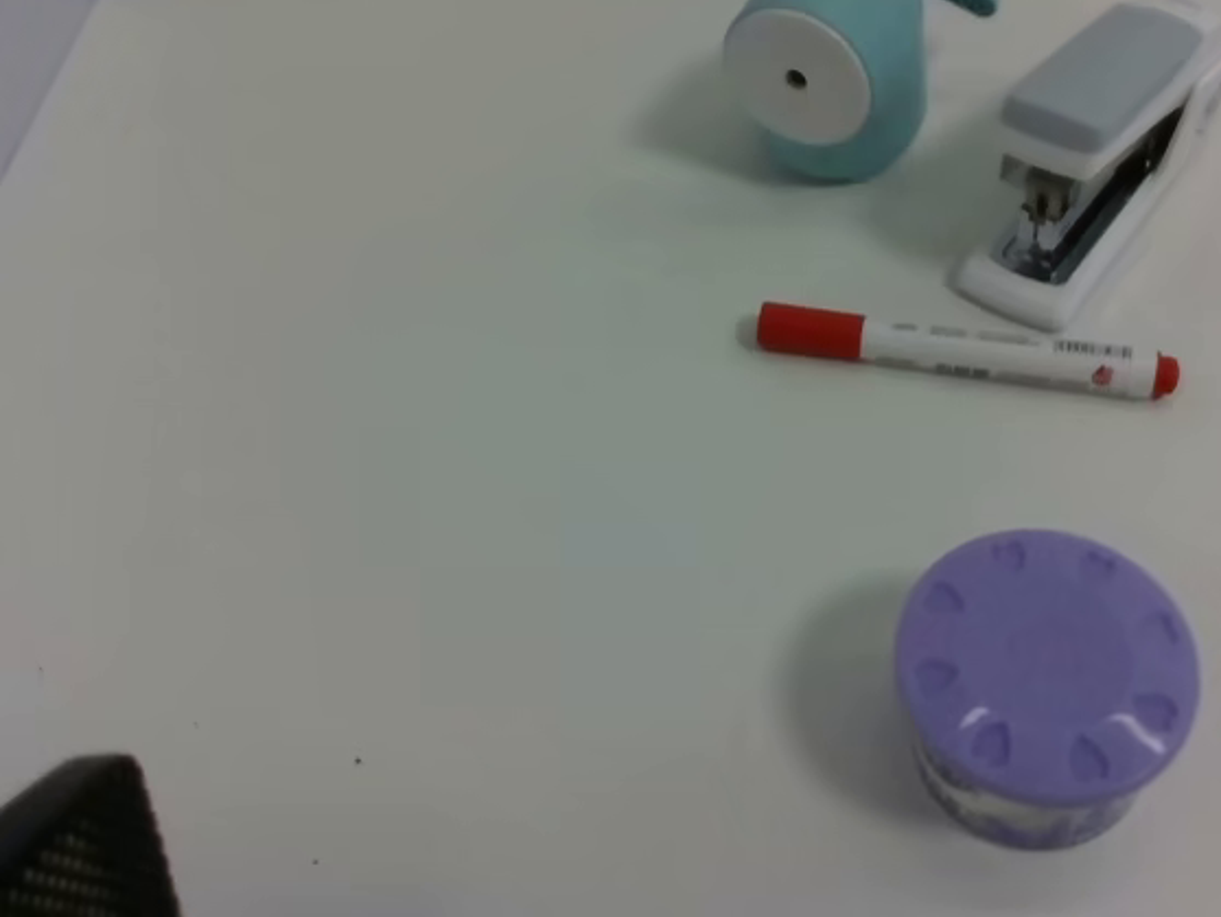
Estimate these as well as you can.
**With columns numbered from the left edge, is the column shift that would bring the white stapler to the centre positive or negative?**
negative

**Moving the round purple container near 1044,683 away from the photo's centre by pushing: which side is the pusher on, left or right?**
left

